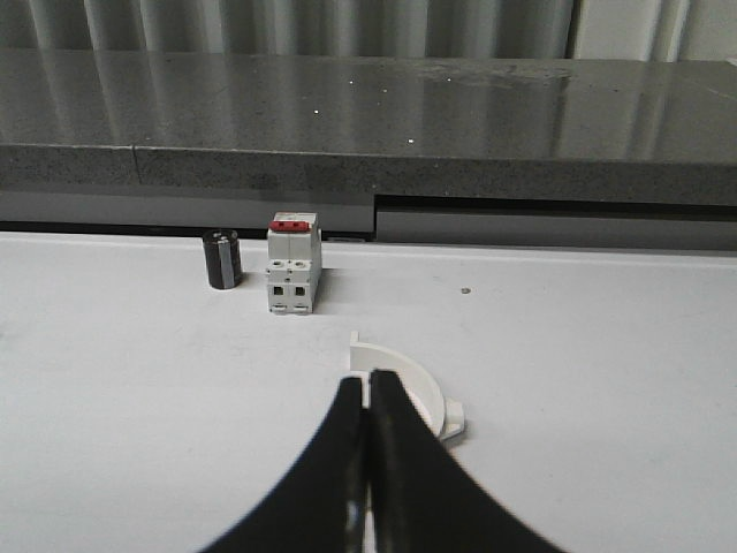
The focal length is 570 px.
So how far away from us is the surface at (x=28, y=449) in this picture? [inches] Around 13.3 inches.
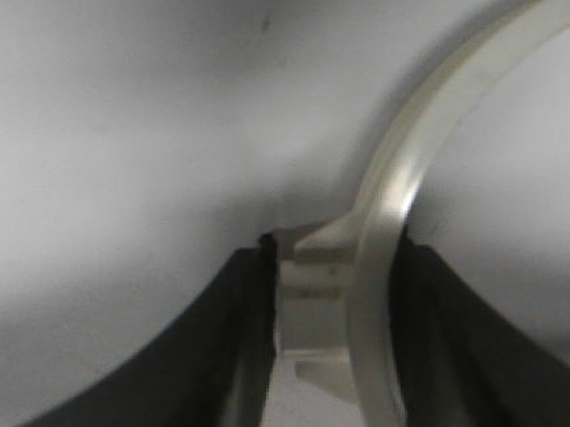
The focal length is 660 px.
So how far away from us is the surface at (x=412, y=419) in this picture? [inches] Around 4.2 inches.
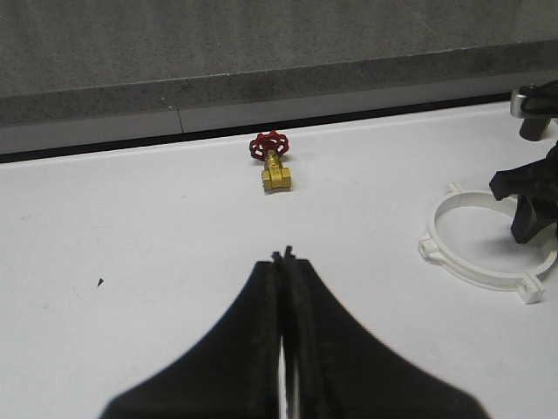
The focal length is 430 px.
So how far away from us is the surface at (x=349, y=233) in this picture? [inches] Around 18.4 inches.
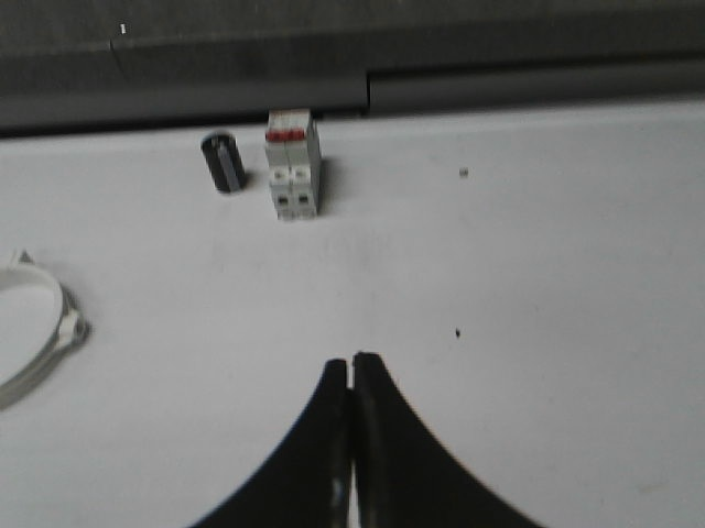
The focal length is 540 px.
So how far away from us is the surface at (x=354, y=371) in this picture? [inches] Around 4.2 inches.
